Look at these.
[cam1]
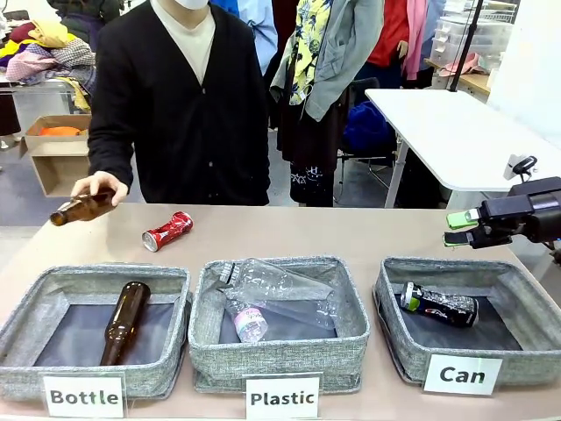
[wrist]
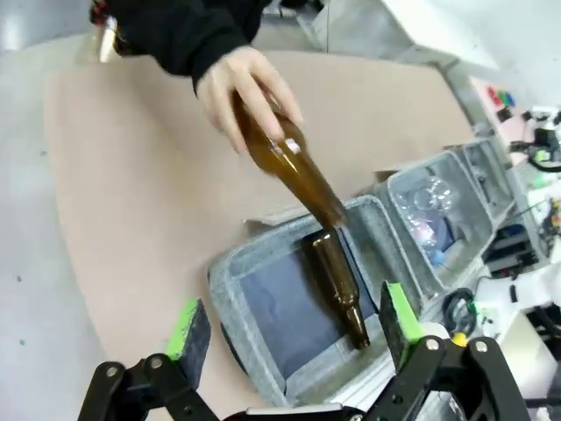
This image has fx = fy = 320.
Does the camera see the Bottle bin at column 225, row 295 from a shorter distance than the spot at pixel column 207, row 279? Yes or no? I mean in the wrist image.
Yes.

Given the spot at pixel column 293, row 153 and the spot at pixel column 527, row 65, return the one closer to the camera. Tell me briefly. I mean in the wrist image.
The spot at pixel column 293, row 153 sits closer.

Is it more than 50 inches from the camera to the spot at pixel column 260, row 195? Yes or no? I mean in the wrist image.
No.

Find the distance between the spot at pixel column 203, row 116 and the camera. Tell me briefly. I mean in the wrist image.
The depth is 18.7 inches.

